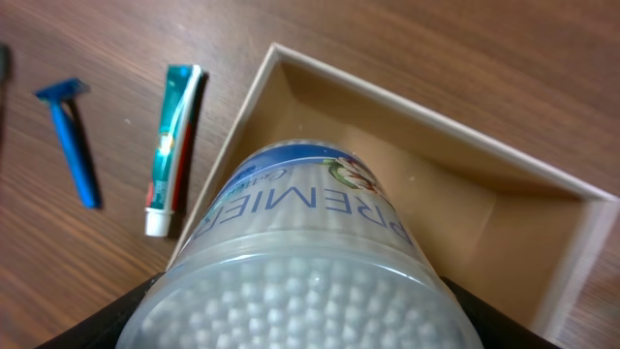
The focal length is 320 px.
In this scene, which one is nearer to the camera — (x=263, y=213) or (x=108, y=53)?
(x=263, y=213)

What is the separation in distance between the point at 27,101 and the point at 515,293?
16.11 inches

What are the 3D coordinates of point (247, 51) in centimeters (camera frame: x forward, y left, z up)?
(26.8, 5.1, 10.4)

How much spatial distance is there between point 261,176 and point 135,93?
23.6 cm

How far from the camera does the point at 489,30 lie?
0.836ft

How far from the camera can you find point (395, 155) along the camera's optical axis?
254 mm

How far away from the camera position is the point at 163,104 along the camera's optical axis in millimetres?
262

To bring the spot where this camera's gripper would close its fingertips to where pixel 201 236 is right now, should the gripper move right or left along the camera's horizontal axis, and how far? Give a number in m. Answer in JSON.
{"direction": "left", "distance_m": 0.025}

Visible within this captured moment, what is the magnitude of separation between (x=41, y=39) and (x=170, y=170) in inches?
7.11

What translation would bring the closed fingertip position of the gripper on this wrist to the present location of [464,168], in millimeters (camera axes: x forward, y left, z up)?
(123, -110, 39)

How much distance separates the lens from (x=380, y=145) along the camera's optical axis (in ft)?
0.839

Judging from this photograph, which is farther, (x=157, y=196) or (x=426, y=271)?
(x=157, y=196)

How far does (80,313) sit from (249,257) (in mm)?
302

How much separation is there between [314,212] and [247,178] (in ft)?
0.107

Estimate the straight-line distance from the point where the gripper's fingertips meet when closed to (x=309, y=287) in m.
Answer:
0.034

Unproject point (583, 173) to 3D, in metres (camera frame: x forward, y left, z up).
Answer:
(0.246, -0.219, 0.000)

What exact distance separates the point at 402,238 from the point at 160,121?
253mm

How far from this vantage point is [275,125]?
259mm

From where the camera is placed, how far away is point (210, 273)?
61 mm

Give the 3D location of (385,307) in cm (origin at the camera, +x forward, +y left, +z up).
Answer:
(6.4, -1.6, -2.7)

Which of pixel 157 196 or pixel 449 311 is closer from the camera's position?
pixel 449 311

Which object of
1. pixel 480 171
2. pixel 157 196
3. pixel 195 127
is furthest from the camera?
pixel 195 127

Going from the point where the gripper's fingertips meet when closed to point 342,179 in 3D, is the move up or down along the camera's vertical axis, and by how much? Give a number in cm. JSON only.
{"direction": "up", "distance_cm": 3.3}

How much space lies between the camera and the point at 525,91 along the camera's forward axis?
0.824 feet

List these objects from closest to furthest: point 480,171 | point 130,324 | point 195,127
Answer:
point 130,324
point 480,171
point 195,127

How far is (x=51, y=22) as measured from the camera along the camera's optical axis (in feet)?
0.927

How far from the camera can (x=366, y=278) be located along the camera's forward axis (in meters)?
0.062
